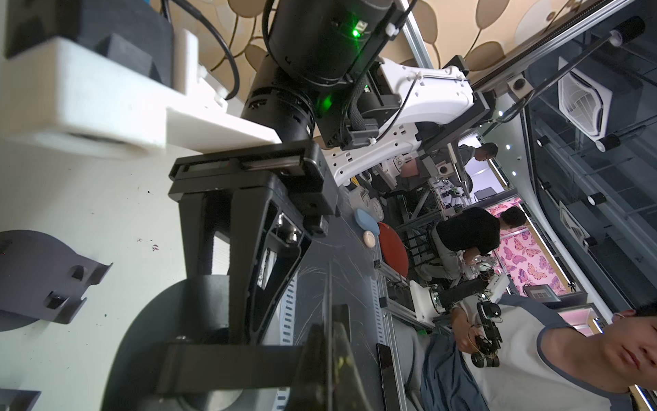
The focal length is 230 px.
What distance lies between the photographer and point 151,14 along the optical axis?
0.08m

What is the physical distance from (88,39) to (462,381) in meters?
1.12

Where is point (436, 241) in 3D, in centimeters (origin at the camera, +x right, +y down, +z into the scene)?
(120.5, 37.5, 256.8)

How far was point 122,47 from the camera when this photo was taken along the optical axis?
71 mm

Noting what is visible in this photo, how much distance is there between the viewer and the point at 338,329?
0.287ft

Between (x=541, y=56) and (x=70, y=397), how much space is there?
3.280 ft

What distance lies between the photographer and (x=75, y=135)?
6.7cm

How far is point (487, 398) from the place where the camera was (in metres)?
0.79

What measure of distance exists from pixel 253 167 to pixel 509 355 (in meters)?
1.05

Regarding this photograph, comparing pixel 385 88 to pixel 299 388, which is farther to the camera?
pixel 385 88

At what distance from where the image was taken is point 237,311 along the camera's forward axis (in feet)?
0.36

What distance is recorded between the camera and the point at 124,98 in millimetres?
72

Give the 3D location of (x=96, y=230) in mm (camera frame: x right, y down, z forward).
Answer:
(-277, 28, 274)

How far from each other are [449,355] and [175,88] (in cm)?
109.5

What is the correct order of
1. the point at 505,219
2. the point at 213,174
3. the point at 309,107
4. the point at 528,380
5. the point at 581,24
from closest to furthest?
1. the point at 213,174
2. the point at 309,107
3. the point at 581,24
4. the point at 528,380
5. the point at 505,219

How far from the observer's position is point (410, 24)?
52.2 centimetres

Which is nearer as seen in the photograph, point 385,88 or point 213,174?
point 213,174

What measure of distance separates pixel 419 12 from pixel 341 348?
67.3 centimetres

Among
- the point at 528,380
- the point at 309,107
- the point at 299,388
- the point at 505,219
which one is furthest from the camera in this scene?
the point at 505,219

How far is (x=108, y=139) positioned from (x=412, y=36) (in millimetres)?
642

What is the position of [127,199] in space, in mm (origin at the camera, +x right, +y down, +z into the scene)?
(-272, -8, 312)

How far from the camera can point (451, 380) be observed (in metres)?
0.82

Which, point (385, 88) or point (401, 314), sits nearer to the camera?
point (385, 88)
